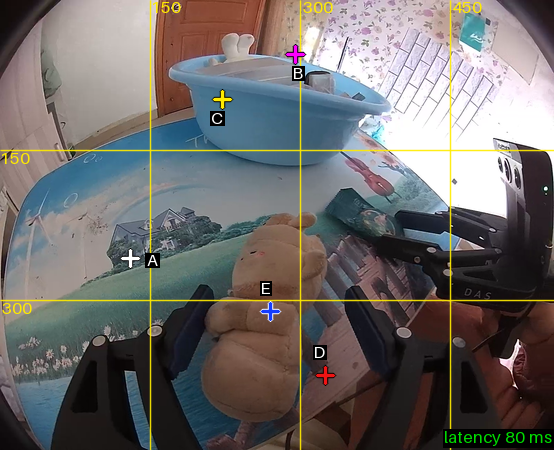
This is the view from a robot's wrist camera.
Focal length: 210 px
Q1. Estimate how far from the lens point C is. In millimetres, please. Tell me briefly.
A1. About 141 millimetres from the camera.

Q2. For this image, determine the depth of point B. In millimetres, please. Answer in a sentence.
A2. The camera is 1246 millimetres from point B.

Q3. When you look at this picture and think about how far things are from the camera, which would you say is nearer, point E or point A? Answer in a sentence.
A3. Point E is nearer the lens.

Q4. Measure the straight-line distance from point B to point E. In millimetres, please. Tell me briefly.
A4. Somewhere around 1853 millimetres.

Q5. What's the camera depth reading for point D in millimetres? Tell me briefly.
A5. Looks like 106 millimetres.

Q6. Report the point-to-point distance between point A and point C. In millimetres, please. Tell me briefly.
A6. Best guess: 140 millimetres.

